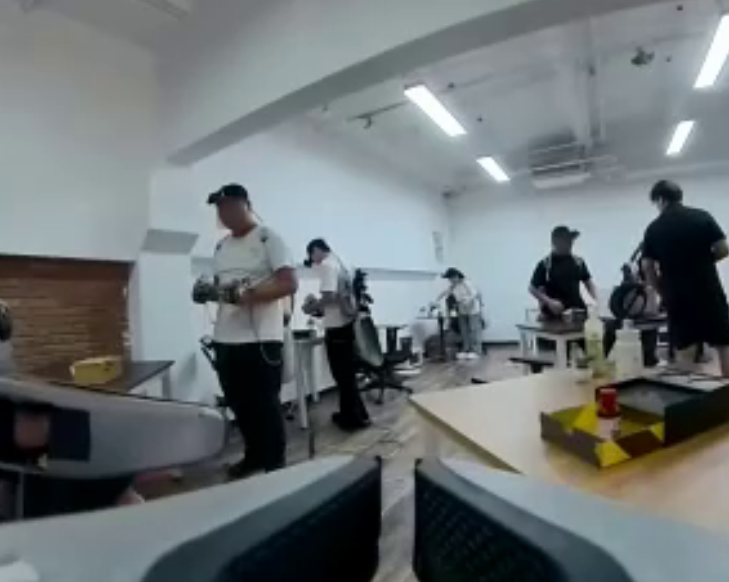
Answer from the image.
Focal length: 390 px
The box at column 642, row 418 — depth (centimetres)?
63.0 cm

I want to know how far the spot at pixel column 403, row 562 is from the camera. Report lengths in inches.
53.9 in

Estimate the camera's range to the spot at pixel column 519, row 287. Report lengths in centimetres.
582.8 cm

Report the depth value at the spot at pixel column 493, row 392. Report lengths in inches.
44.4 in

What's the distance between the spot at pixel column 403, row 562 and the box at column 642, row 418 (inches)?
46.3 in

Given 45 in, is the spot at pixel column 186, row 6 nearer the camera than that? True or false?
false

